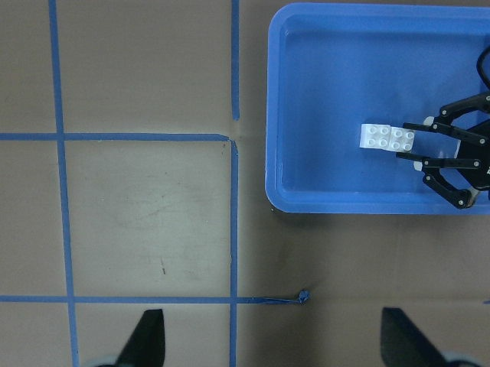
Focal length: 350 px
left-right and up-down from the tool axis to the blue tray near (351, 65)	Right by 127 mm, then up by 184 mm.
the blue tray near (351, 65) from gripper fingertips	405 mm.
